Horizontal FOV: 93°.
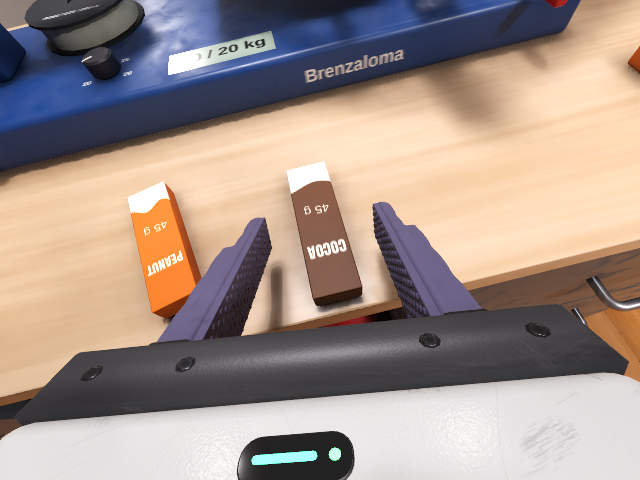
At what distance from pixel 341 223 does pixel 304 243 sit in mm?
32

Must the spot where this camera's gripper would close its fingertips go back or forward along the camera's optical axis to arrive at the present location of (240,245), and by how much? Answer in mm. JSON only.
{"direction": "back", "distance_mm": 45}

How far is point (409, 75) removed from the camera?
1.089 ft

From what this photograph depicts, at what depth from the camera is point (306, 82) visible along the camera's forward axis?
316mm

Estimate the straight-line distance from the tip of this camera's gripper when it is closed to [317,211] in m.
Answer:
0.033

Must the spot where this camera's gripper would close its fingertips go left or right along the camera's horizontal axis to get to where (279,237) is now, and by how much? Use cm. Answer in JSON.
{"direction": "left", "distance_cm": 3.4}

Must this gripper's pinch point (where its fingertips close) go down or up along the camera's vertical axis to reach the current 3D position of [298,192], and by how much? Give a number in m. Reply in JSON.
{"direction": "up", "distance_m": 0.030}

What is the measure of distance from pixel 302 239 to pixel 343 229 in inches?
1.25

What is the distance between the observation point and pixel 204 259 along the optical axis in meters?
0.251

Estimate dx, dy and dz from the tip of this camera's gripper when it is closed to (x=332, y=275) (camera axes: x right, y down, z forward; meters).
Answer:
(0.008, 0.034, 0.003)

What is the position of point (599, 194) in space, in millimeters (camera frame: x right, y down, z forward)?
(219, -36, 236)

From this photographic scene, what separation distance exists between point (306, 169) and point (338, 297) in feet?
0.378

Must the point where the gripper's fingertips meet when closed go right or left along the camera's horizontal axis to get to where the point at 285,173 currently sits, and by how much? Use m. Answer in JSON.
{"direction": "left", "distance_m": 0.033}

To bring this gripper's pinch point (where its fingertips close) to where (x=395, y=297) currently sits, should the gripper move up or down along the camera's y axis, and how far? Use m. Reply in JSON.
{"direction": "down", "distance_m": 0.051}

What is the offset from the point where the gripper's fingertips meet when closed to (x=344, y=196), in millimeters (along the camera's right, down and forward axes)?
(21, -29, 56)

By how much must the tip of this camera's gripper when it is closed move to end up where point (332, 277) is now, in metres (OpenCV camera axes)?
(0.008, 0.035, 0.002)

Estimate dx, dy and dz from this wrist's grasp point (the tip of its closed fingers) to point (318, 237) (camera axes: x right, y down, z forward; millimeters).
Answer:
(-2, 7, 19)

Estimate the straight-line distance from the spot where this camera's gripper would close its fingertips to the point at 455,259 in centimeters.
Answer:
10.4

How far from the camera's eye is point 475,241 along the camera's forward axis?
9.03 inches

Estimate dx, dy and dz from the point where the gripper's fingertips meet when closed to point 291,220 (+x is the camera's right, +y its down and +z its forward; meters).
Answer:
(-0.025, -0.007, 0.051)
